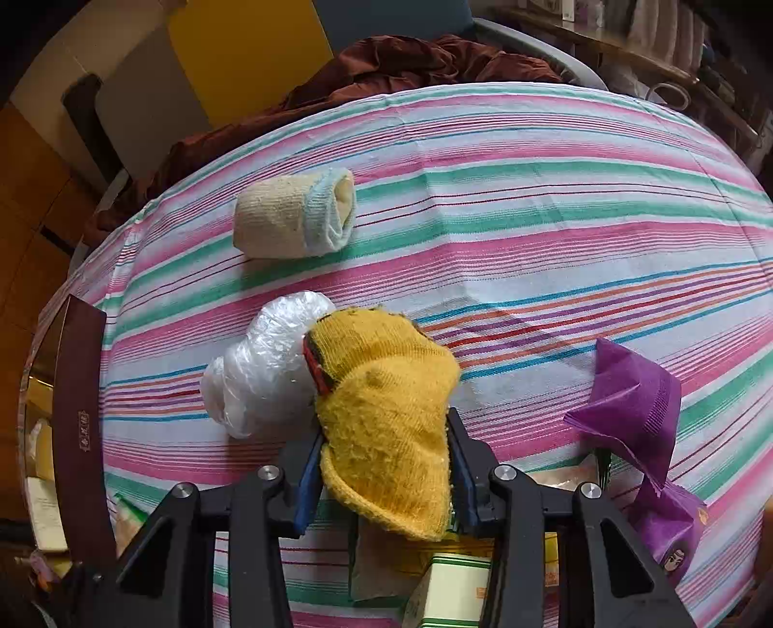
Robot gripper fingers open to 7 cm: is the yellow knitted sock located at (381, 386) too wide to fit between them?
(A) Yes
(B) No
B
When the yellow knitted sock located at (381, 386) is moved to the rolled cream sock located at (294, 220), is the motion up or down in the image?
(A) up
(B) down
A
Looking at the yellow knitted sock located at (381, 386), would the rolled cream sock located at (294, 220) have to come closer to the camera or go farther from it to end up there?
(A) closer
(B) farther
A
